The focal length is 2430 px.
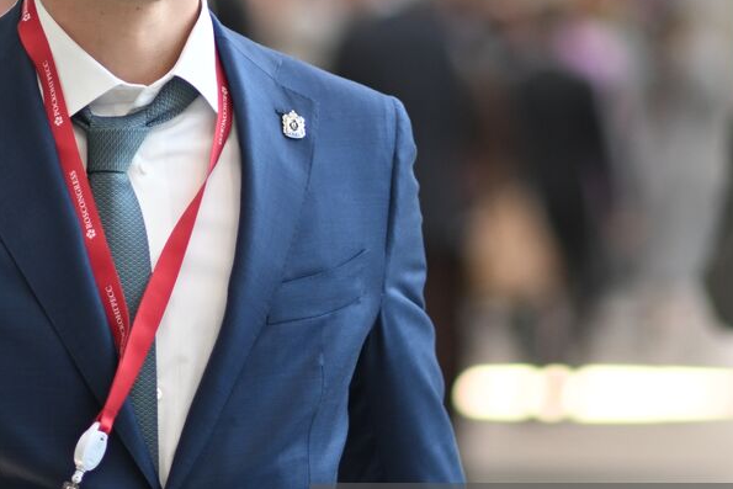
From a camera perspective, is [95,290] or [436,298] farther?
[436,298]

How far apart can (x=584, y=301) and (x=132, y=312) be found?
10.0 m

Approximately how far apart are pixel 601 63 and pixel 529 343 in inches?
99.1

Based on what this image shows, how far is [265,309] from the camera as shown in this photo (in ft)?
7.44

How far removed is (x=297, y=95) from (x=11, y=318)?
396 mm

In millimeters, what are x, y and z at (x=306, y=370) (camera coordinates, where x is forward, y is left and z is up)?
(2298, 57, -119)

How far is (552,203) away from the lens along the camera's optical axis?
1184 centimetres

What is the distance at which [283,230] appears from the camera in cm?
230

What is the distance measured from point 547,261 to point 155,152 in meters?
9.41

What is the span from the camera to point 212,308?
7.54 feet

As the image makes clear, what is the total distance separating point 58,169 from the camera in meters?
2.26

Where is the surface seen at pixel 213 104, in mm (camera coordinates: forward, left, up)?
(2359, 149, 137)

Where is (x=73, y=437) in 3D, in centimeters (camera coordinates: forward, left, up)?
(221, 27, -18)

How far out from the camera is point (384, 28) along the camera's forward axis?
31.7 feet

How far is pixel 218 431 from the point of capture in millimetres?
2251

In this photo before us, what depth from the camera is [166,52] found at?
2.36 meters

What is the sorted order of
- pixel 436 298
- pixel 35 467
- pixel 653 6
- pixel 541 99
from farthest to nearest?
pixel 653 6
pixel 541 99
pixel 436 298
pixel 35 467

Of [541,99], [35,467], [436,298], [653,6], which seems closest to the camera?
[35,467]

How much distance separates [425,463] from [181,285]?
0.33 meters

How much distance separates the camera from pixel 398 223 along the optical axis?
2423 millimetres

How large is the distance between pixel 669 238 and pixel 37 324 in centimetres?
1334

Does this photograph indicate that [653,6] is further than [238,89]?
Yes
